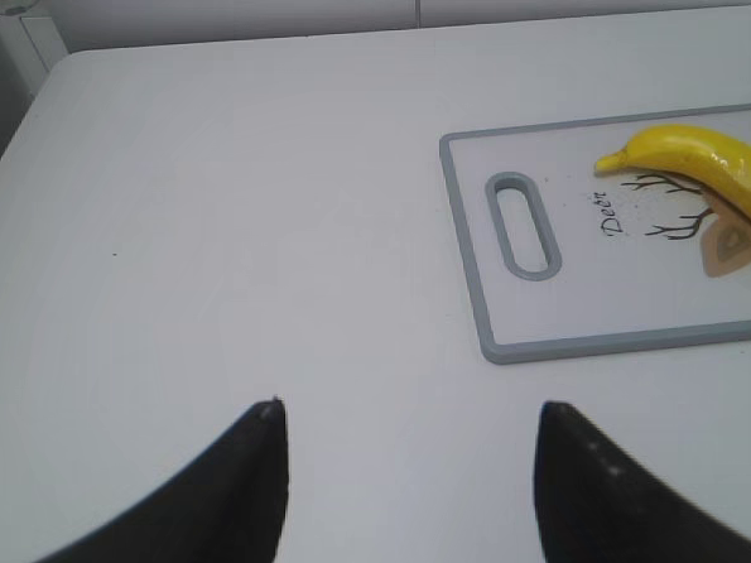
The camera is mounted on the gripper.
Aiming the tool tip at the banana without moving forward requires two hundred twenty-two millimetres to the right and one millimetre up.
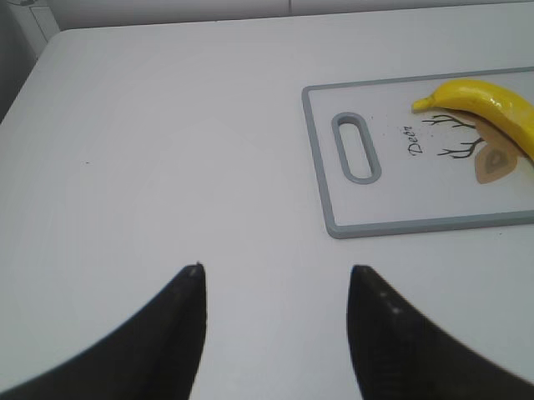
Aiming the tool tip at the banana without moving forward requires two hundred thirty-five millimetres to the right and four millimetres up.
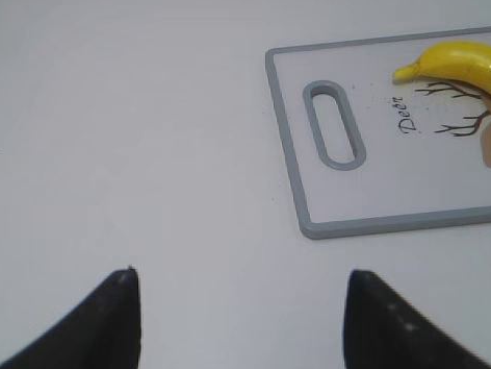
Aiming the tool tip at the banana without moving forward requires two hundred nineteen millimetres to the right and three millimetres up.
